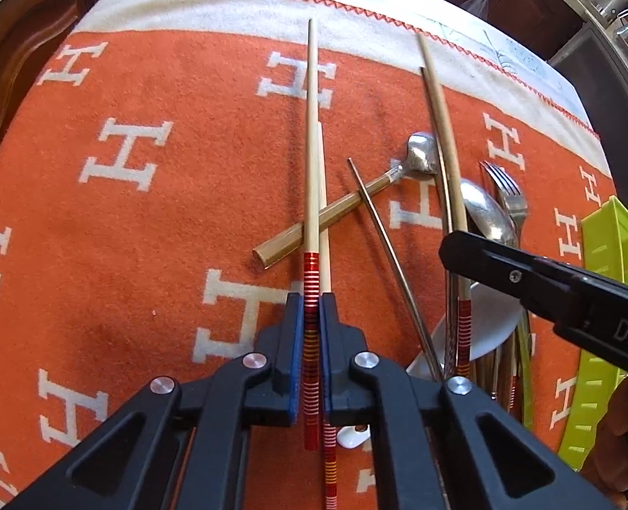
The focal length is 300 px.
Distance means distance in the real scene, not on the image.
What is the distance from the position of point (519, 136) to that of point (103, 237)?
1.047 ft

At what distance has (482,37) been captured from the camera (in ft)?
0.825

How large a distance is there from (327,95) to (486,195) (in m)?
0.122

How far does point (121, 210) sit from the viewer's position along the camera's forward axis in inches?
5.12

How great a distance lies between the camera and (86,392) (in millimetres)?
108

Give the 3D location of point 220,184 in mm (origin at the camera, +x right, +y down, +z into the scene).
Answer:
(-48, -35, 145)

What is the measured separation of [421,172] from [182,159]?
139 millimetres

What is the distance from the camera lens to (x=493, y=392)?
146 mm

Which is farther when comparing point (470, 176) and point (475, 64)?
point (475, 64)

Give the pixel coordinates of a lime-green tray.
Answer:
(615,244)

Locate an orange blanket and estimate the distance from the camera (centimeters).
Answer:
[123,254], 12.7 centimeters

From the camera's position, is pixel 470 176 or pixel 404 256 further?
pixel 470 176

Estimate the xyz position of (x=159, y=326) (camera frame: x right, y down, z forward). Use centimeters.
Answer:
(-7.1, 3.5, 12.5)

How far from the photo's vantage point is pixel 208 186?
0.470 feet

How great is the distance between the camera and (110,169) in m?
0.132

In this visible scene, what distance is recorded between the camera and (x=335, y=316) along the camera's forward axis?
104 millimetres

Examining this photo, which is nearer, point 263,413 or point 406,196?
point 263,413

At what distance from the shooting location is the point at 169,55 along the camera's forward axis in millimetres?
152
